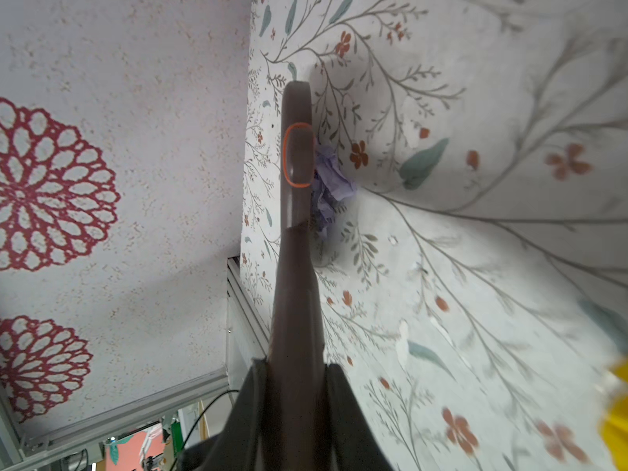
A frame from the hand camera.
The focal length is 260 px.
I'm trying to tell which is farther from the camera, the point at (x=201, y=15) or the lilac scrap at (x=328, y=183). the point at (x=201, y=15)
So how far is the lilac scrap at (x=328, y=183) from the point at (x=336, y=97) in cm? 6.3 centimeters
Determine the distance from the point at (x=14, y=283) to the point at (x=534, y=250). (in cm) 56.2 centimeters
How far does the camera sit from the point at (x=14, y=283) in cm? 34.3 centimeters
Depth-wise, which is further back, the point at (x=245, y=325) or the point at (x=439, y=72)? the point at (x=245, y=325)
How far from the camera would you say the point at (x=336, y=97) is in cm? 20.1 centimeters
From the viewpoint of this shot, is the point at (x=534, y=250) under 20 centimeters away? yes
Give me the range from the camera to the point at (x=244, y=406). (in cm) 7.1 centimeters
